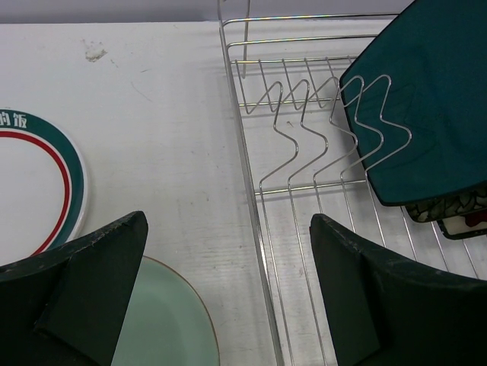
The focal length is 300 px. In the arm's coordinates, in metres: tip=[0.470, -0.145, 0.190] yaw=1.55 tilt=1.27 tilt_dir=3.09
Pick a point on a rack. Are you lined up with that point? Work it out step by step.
Rack: pixel (286, 62)
Where the gripper would land if lowered straight down: (214, 264)
Offset right in the image ≈ 0.087 m
Offset up in the image ≈ 0.265 m
Image right, in the arm's axes = (cos(yaw), sin(yaw)) = (cos(1.55), sin(1.55)) = (0.021, 1.000)
Image up, in the arm's axes = (-sin(yaw), cos(yaw)) = (-1.000, 0.021)
Move = offset right × image right + offset up × image up = 0.087 × (0.021, 1.000) + 0.265 × (-1.000, 0.021) = (-0.263, 0.093) m
New position = tip + move = (0.470, -0.145) + (-0.263, 0.093) = (0.207, -0.052) m
Length of the move = √((-0.263)² + 0.093²) = 0.279 m
Lined up (within 0.02 m)? 0.279 ≥ 0.02, so no
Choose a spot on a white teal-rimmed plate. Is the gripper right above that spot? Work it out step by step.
White teal-rimmed plate: pixel (44, 179)
Where the gripper would land if lowered straight down: (214, 264)
Offset right in the image ≈ -0.183 m
Offset up in the image ≈ 0.081 m
Image right, in the arm's axes = (cos(yaw), sin(yaw)) = (cos(1.55), sin(1.55)) = (0.021, 1.000)
Image up, in the arm's axes = (-sin(yaw), cos(yaw)) = (-1.000, 0.021)
Move = offset right × image right + offset up × image up = -0.183 × (0.021, 1.000) + 0.081 × (-1.000, 0.021) = (-0.085, -0.181) m
New position = tip + move = (0.470, -0.145) + (-0.085, -0.181) = (0.385, -0.326) m
Length of the move = √((-0.085)² + (-0.181)²) = 0.200 m
Lined up (within 0.02 m)? 0.200 ≥ 0.02, so no
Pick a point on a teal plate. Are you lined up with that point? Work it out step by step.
Teal plate: pixel (168, 329)
Where the gripper would land if lowered straight down: (214, 264)
Offset right in the image ≈ -0.042 m
Offset up in the image ≈ -0.062 m
Image right, in the arm's axes = (cos(yaw), sin(yaw)) = (cos(1.55), sin(1.55)) = (0.021, 1.000)
Image up, in the arm's axes = (-sin(yaw), cos(yaw)) = (-1.000, 0.021)
Move = offset right × image right + offset up × image up = -0.042 × (0.021, 1.000) + (-0.062) × (-1.000, 0.021) = (0.061, -0.043) m
New position = tip + move = (0.470, -0.145) + (0.061, -0.043) = (0.531, -0.188) m
Length of the move = √(0.061² + (-0.043)²) = 0.075 m
Lined up (within 0.02 m)? 0.075 ≥ 0.02, so no
